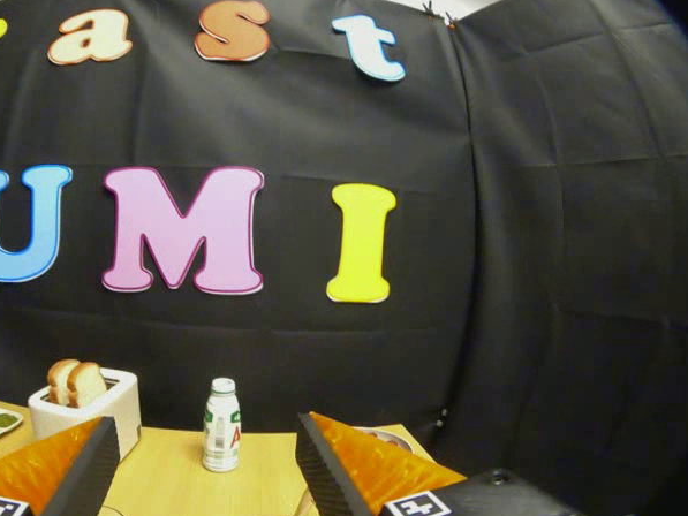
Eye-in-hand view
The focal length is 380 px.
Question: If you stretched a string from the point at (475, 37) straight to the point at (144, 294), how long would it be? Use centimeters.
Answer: About 138 centimeters

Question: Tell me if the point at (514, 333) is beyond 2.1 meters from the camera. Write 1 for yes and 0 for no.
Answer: 0

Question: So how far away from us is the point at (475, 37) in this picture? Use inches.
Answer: About 41 inches

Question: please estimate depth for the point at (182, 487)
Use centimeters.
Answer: About 45 centimeters

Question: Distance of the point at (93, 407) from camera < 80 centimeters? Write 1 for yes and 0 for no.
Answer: 1

